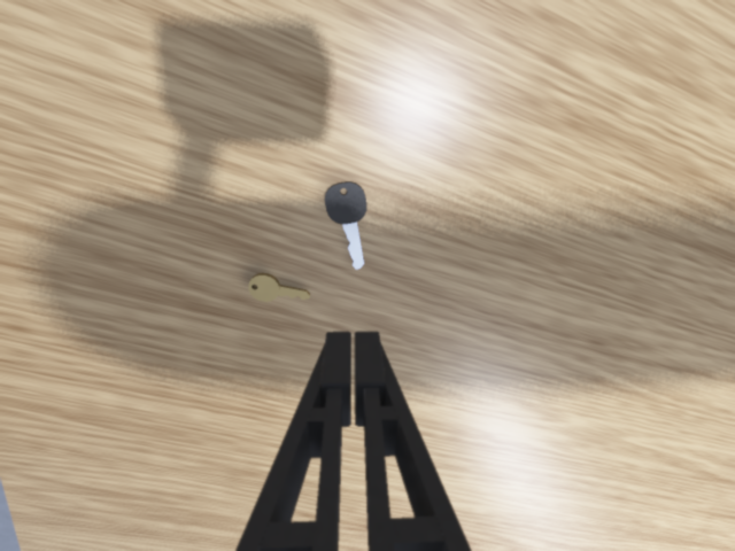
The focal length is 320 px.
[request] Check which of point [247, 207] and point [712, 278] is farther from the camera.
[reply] Point [712, 278]
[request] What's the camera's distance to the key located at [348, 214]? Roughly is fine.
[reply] Approximately 186 mm
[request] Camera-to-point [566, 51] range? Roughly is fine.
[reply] Approximately 157 mm
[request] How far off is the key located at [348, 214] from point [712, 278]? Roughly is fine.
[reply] Approximately 254 mm
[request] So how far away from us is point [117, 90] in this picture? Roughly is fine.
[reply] Approximately 157 mm
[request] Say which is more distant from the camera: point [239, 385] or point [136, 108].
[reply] Point [239, 385]
